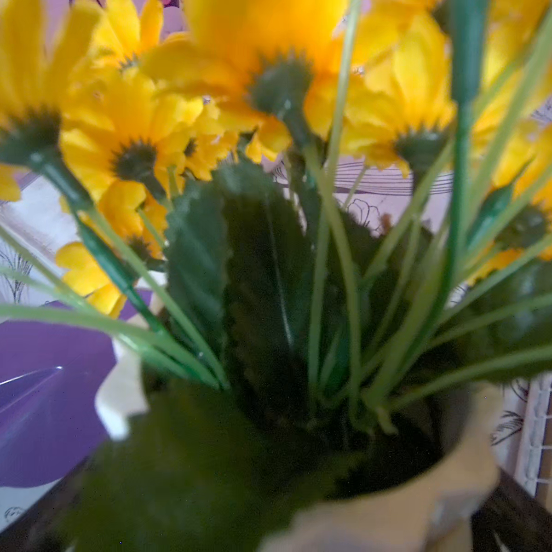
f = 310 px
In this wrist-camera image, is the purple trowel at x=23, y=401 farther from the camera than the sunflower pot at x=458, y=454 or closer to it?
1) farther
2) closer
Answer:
1) farther
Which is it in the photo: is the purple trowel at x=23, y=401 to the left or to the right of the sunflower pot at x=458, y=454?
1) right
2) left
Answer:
2) left
